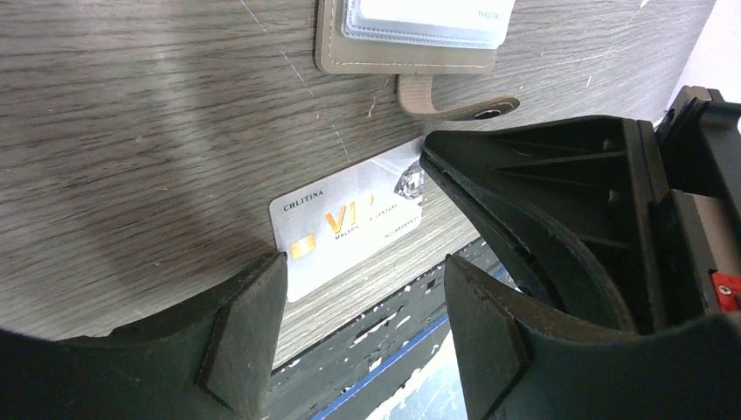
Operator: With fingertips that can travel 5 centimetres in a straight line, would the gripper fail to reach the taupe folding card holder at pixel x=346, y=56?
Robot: Yep
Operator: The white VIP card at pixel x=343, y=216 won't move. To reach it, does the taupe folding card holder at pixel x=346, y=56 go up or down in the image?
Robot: Down
